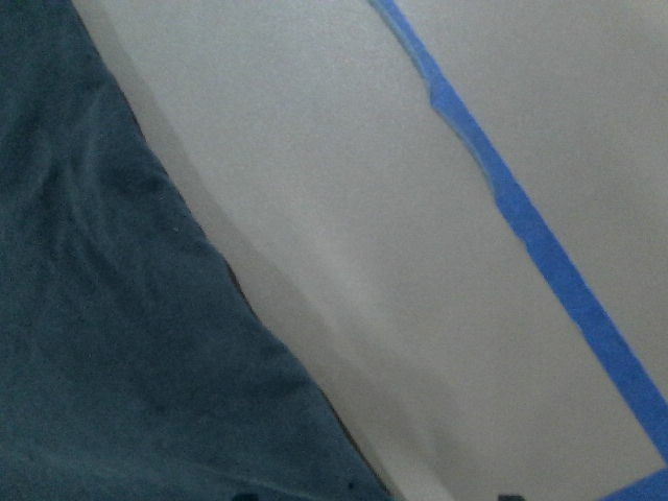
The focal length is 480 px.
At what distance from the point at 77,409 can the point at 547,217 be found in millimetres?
188

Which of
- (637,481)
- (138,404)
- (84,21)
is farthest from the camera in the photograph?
(84,21)

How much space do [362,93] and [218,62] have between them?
2.34 inches

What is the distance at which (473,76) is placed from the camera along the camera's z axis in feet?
0.545

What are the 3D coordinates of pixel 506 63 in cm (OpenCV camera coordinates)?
(5.8, -6.3, 16.4)

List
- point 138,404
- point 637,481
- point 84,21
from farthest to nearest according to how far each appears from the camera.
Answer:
point 84,21 → point 138,404 → point 637,481

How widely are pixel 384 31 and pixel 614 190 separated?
0.095 metres

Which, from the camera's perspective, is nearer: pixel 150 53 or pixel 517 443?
pixel 517 443

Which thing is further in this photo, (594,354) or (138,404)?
(138,404)

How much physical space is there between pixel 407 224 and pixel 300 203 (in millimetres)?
40

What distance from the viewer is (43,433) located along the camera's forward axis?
0.190 metres

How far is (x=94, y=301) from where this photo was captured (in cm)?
19.0

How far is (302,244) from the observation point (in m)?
0.176

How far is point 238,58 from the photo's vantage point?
0.186 metres

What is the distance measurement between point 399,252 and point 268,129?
0.221 ft

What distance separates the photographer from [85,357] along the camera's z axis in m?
0.190

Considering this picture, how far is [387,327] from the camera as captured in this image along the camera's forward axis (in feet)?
0.551

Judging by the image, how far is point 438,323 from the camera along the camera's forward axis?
0.164m

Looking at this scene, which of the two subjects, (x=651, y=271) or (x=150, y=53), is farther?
(x=150, y=53)

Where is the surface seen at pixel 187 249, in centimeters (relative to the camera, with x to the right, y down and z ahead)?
(-5.6, 0.0, 18.2)

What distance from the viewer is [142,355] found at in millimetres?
184

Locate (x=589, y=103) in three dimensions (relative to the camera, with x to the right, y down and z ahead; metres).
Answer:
(0.083, -0.047, 0.158)

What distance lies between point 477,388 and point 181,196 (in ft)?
0.424
